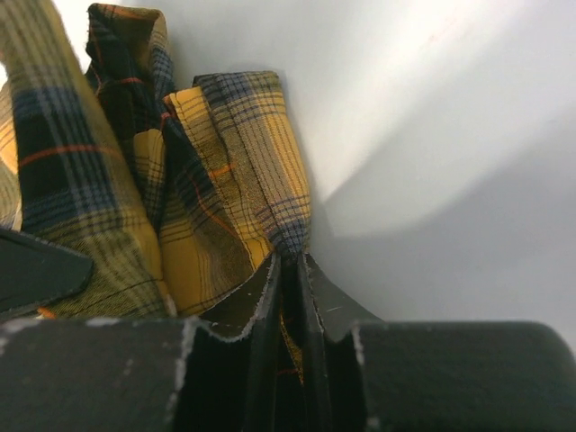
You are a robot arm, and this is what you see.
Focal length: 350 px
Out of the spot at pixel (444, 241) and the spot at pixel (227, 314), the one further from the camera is the spot at pixel (444, 241).
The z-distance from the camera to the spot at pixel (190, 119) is 16 cm.
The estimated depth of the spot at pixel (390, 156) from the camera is 13 cm.
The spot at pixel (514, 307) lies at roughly 12 cm from the camera.
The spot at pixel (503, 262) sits 12 cm from the camera.
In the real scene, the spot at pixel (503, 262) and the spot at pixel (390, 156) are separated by 5 cm, point to point.
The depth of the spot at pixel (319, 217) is 15 cm.
